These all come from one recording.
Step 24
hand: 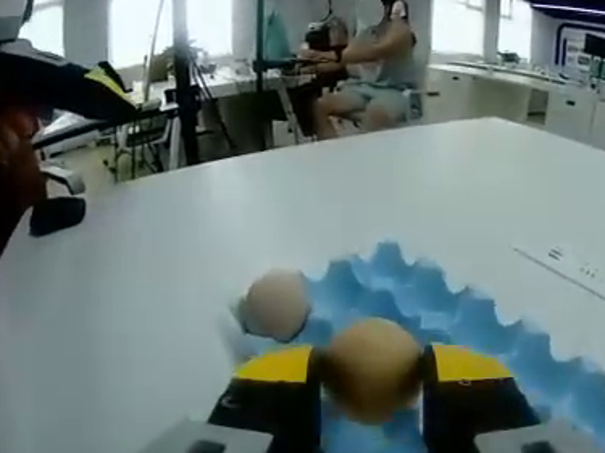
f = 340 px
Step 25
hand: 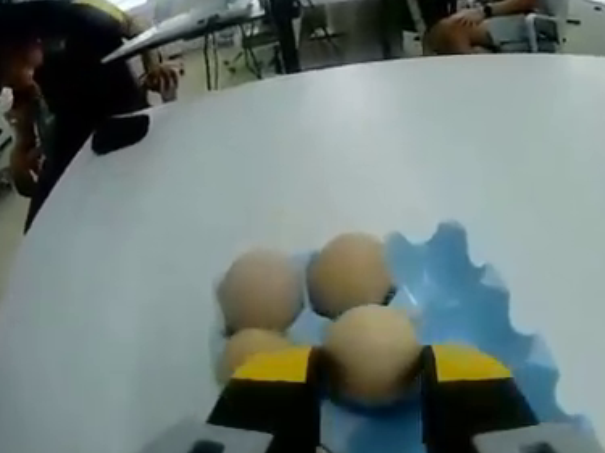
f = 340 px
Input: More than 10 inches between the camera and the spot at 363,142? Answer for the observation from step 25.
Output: yes
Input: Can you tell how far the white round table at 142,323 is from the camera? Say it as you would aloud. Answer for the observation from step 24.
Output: ten inches
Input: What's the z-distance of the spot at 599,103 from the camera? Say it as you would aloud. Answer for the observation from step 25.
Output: twelve inches
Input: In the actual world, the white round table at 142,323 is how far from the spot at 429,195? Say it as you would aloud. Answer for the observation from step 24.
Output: fifteen inches
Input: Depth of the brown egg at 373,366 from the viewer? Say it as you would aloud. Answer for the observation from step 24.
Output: four inches
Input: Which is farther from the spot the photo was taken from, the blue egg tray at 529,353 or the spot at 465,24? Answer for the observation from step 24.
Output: the spot at 465,24
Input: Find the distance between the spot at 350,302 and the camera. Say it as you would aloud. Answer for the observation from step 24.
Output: nine inches
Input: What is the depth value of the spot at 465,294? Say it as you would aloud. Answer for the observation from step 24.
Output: eight inches
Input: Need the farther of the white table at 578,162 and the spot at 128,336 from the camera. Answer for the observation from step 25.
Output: the white table at 578,162
